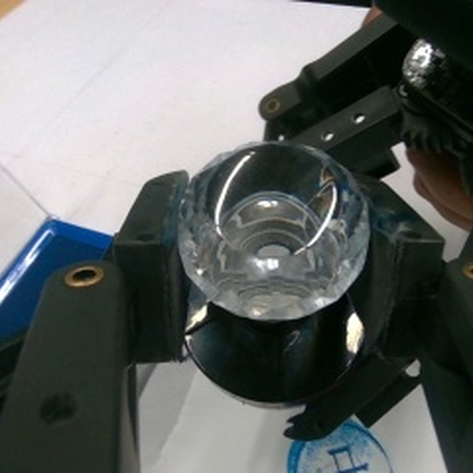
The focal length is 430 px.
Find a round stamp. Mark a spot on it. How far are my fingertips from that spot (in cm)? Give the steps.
Where the fingertips would meet: at (259, 218), depth ≈ 10.8 cm
Round stamp: at (349, 452), depth ≈ 17.6 cm
Ahead = object depth − fingertip depth = 17.6 − 10.8 = 6.8 cm
Right of the fingertips ≈ 4.0 cm
Down from the fingertips ≈ 9.4 cm
Distance = √(ahead² + right² + down²) = √(6.8² + 4.0² + 9.4²) = 12.3 cm
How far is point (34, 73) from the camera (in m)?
0.363
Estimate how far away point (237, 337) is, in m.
0.102
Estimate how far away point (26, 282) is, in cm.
21.5
